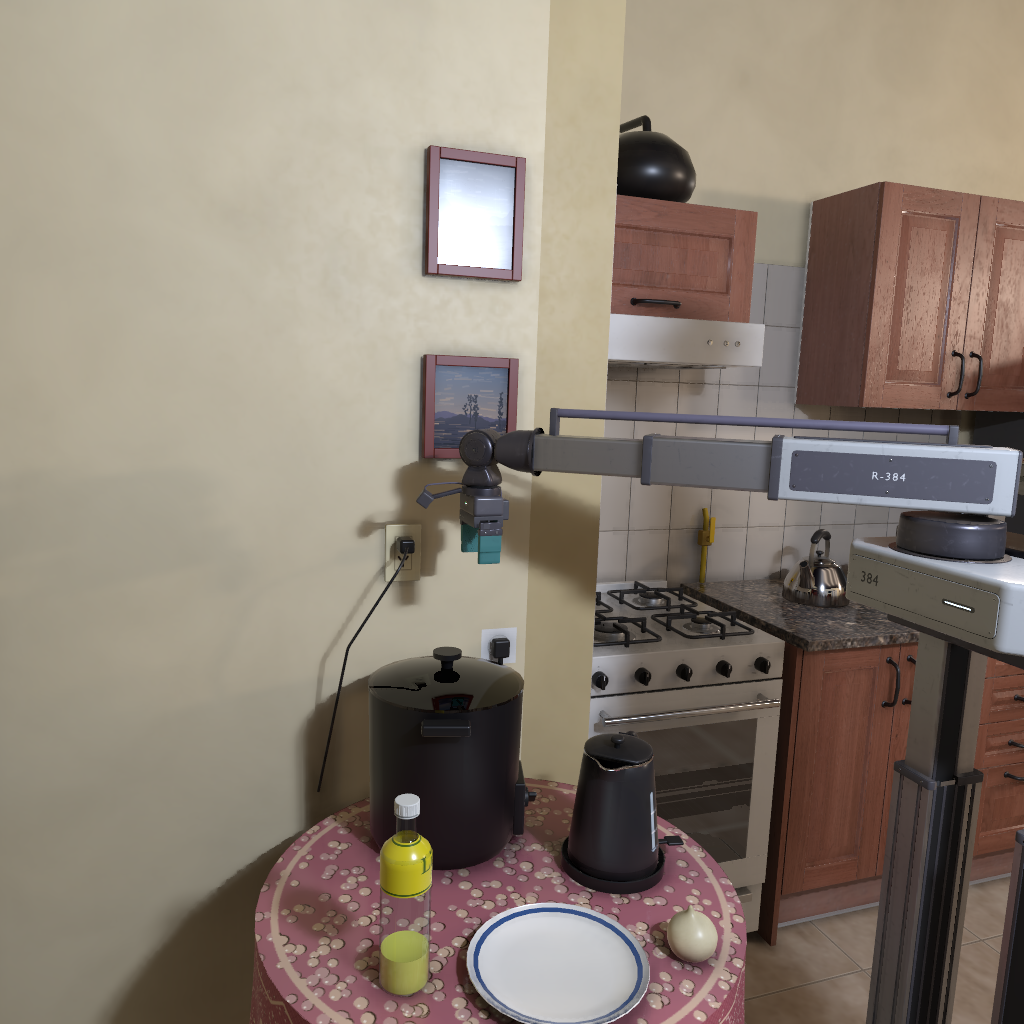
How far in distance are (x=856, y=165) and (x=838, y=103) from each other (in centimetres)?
20.3

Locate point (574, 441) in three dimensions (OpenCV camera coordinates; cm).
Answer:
(10.3, -11.6, 135.7)

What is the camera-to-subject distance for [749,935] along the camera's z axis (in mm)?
2353

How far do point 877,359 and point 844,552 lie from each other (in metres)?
0.77

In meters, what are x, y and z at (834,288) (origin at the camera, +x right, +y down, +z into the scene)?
(1.008, -0.699, 2.577)

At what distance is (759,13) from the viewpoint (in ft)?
8.28

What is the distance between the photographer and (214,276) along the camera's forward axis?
1.45 metres

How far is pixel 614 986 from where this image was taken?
114.4cm

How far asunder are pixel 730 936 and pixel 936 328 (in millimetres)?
1995

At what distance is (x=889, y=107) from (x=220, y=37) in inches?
88.85

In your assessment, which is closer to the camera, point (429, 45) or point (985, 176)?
point (429, 45)

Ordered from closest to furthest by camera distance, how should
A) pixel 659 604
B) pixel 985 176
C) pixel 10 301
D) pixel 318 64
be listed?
pixel 10 301
pixel 318 64
pixel 659 604
pixel 985 176

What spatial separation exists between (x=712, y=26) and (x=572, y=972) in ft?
8.33

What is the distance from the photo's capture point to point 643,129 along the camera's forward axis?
2.22 m

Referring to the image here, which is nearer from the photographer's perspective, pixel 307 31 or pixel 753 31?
pixel 307 31

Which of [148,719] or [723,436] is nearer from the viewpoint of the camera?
[148,719]

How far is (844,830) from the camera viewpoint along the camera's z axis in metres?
2.33

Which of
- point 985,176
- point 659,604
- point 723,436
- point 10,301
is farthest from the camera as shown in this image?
point 985,176

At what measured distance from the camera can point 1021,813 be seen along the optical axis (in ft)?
8.44

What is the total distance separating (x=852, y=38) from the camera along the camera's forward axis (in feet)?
8.67

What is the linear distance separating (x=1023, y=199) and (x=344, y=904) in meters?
3.21

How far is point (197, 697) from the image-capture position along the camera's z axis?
1.56m

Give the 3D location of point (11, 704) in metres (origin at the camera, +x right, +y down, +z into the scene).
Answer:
(-0.881, 0.339, 1.451)
